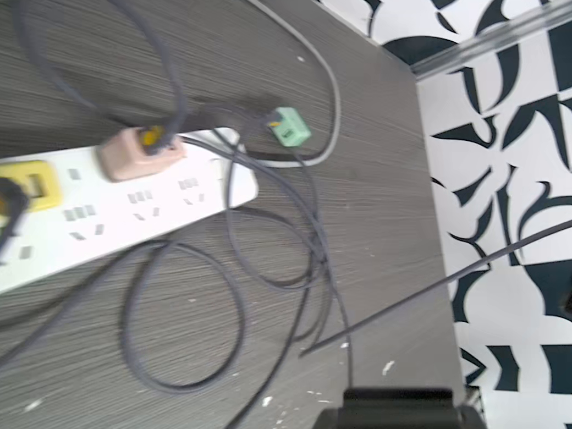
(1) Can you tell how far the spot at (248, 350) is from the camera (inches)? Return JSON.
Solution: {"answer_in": 16.1}
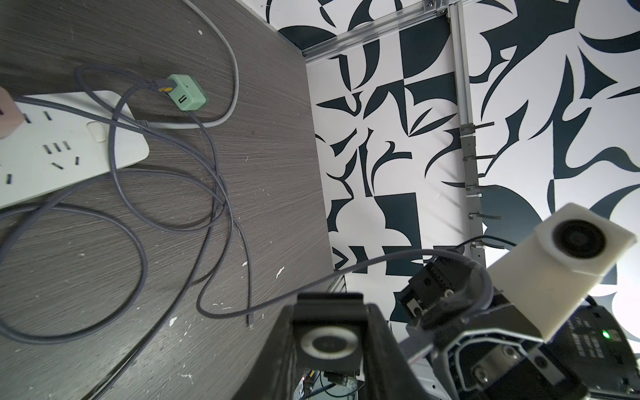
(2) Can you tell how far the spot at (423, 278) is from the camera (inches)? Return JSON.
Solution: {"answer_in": 7.4}
